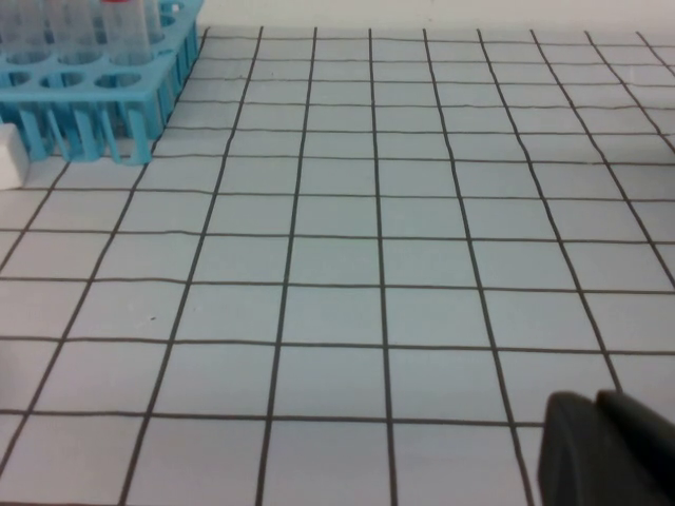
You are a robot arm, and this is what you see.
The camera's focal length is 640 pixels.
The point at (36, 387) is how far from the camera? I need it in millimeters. 258
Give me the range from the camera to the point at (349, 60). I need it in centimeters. 49.9
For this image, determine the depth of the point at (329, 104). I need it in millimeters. 445
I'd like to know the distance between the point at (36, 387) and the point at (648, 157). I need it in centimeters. 36.5
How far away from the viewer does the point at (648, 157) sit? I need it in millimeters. 400
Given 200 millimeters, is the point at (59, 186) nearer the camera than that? No.
